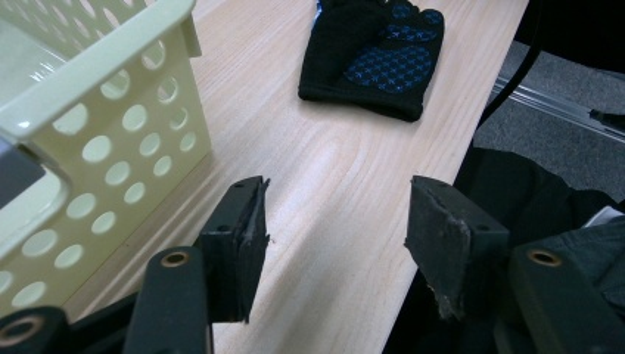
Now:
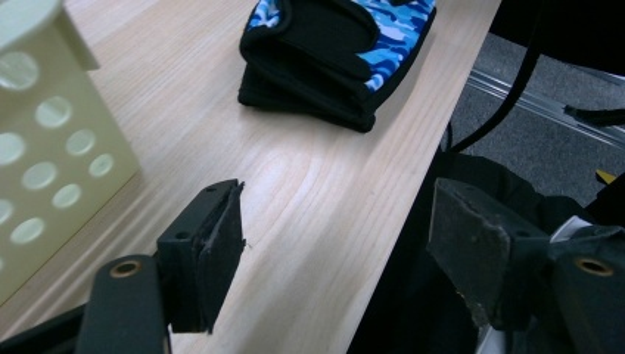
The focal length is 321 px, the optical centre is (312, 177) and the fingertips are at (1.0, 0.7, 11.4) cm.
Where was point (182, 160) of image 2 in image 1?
[246, 142]
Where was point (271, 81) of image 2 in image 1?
[326, 76]
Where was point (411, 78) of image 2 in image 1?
[447, 72]
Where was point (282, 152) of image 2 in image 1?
[334, 136]
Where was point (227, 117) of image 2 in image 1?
[284, 105]
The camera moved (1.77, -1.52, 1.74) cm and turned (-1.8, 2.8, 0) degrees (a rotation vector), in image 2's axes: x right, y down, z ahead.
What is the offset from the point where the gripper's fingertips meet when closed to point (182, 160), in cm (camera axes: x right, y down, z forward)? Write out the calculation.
Match in image 1: (246, 142)
Lens distortion: small
With the camera's turn undone = (246, 142) rotated by (1.8, -2.8, 0) degrees = (229, 131)
Shift in x = 229 − 182 = 47 px
Pixels from centre = 229 − 312 = -83 px
Depth = (focal length × move right − pixels from centre × move ahead) / shift = (321 × 1.77 − (-83) × 1.74) / 47 = (568.17 − (-144.42)) / 47 = 712.59 / 47 = 15.2 cm
Right of the camera = (x − centre x) × depth / focal length = (182 − 312) × 15.2 / 321 = -6.2 cm
Down from the camera = (y − centre y) × depth / focal length = (160 − 177) × 15.2 / 321 = -0.8 cm
Offset = (right, down, depth) − fingertips = (-6.2, -0.8, 15.2) − (1.0, 0.7, 11.4) = (-7.2, -1.5, 3.8) cm
Would the fingertips close on that exact spot? no
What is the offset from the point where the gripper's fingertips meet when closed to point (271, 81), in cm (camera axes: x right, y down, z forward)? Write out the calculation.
Match in image 1: (326, 76)
Lens distortion: small
With the camera's turn undone = (326, 76) rotated by (1.8, -2.8, 0) degrees = (310, 65)
Shift in x = 310 − 271 = 39 px
Pixels from centre = 310 − 312 = -2 px
Depth = (focal length × move right − pixels from centre × move ahead) / shift = (321 × 1.77 − (-2) × 1.74) / 39 = (568.17 − (-3.48)) / 39 = 571.65 / 39 = 14.7 cm
Right of the camera = (x − centre x) × depth / focal length = (271 − 312) × 14.7 / 321 = -1.9 cm
Down from the camera = (y − centre y) × depth / focal length = (81 − 177) × 14.7 / 321 = -4.4 cm
Offset = (right, down, depth) − fingertips = (-1.9, -4.4, 14.7) − (1.0, 0.7, 11.4) = (-2.9, -5.1, 3.3) cm
Would the fingertips close on that exact spot? no
